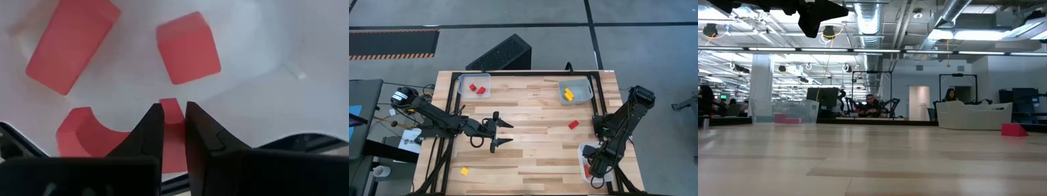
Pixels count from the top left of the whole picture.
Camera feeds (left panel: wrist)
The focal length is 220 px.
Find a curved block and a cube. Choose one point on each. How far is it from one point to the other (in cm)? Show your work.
Curved block: at (171, 104), depth ≈ 10.4 cm
Cube: at (188, 48), depth ≈ 12.5 cm
Difference in the image plane ≈ 3.1 cm
Depth difference = 12.5 - 10.4 = 2.1 cm
Straight-line distance = √(difference in the image plane² + depth difference²) = √(3.1² + 2.1²) = 3.7 cm
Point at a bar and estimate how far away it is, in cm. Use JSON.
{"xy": [70, 38], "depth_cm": 12.6}
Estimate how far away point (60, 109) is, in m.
0.182
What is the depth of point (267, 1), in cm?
13.8
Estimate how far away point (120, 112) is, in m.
0.188
